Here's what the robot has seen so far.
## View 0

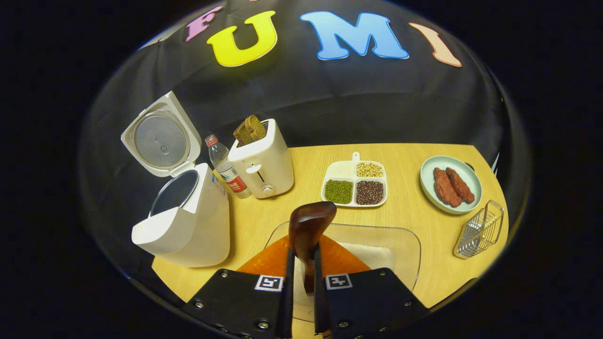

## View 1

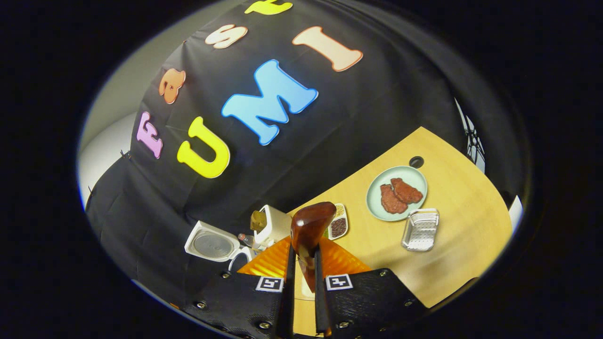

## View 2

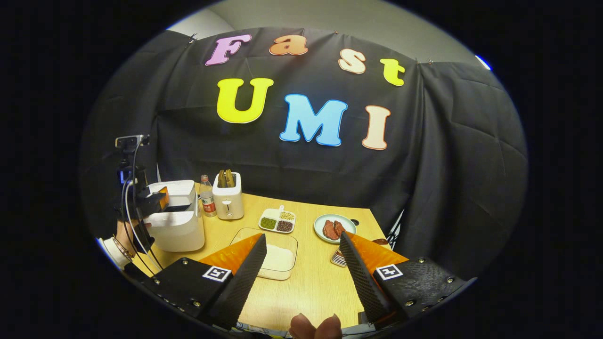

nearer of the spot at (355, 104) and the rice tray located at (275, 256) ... rice tray located at (275, 256)
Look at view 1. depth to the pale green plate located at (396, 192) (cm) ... 39.6
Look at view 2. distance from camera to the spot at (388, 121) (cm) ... 78.0
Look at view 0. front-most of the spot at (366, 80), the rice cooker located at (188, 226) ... rice cooker located at (188, 226)
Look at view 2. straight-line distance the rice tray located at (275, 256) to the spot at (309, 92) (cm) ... 86.3
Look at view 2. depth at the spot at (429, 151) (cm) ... 66.6
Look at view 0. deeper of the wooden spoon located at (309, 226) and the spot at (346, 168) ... spot at (346, 168)
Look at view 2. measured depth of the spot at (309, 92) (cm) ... 70.8
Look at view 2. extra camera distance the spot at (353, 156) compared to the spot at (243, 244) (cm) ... 73.2
